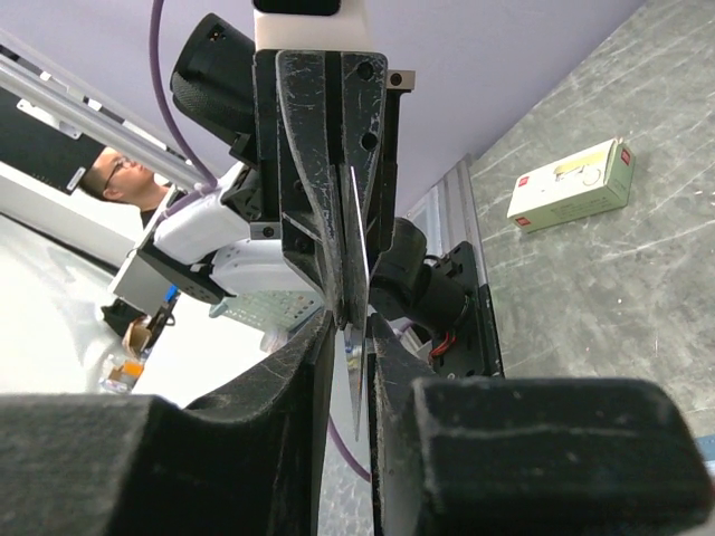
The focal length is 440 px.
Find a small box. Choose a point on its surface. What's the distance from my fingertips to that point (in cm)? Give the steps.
Where the fingertips would meet: at (356, 314), depth: about 14.9 cm
Small box: at (582, 184), depth: about 38.7 cm
Forward = object depth - fingertip depth = 38.7 - 14.9 = 23.8 cm
Right of the fingertips: about 19.5 cm
Down from the fingertips: about -8.8 cm
Distance = sqrt(forward^2 + right^2 + down^2) = sqrt(23.8^2 + 19.5^2 + (-8.8)^2) = 32.0 cm
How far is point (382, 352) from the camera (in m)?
0.101
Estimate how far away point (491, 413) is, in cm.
3.3
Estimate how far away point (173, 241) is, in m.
0.471
